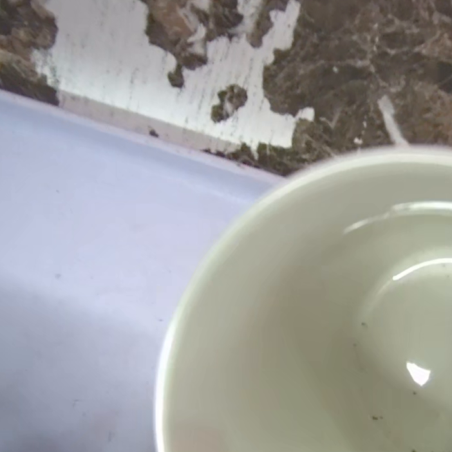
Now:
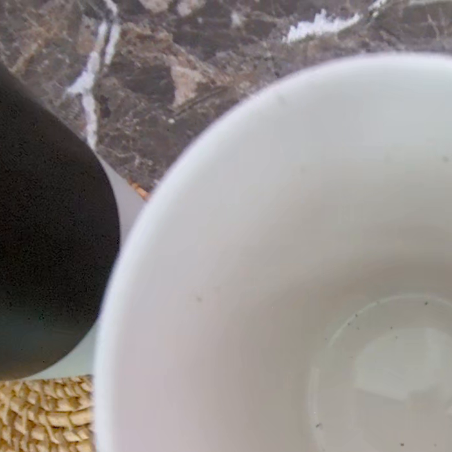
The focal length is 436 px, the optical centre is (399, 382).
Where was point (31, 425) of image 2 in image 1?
out of view
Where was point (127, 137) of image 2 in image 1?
out of view
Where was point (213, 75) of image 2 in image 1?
out of view
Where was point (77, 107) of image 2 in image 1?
out of view
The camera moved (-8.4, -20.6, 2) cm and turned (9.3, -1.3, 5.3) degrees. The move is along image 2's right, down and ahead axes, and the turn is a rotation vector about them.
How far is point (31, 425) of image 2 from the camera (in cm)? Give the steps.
In image 1: out of view, so can't triangulate
Estimated depth ≈ 16.0 cm
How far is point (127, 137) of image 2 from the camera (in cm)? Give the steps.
In image 1: out of view, so can't triangulate
Estimated depth ≈ 16.6 cm
